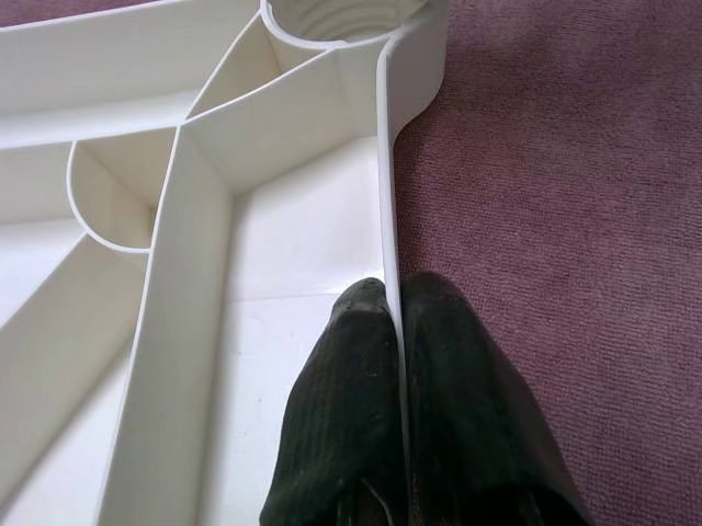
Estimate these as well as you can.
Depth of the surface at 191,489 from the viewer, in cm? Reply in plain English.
Roughly 11.2 centimetres from the viewpoint.

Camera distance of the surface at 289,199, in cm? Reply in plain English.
Roughly 14.9 centimetres.

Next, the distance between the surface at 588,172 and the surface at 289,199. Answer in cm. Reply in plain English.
It's about 9.7 centimetres.

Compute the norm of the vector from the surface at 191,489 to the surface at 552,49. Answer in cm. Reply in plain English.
Approximately 18.9 centimetres.

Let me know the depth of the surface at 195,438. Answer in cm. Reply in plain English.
It's roughly 11.7 centimetres from the lens.

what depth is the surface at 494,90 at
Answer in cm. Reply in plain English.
Estimated at 16.4 centimetres.

